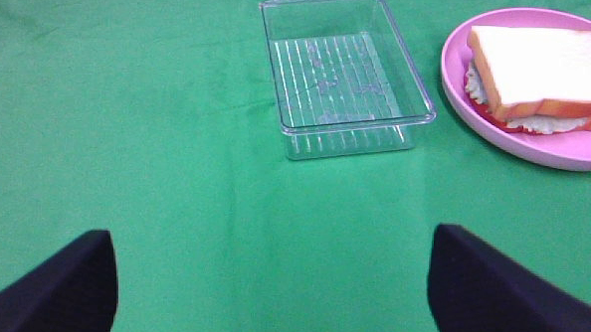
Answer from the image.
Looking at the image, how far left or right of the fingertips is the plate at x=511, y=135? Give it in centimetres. right by 22.5
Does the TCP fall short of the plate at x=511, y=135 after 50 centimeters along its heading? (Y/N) N
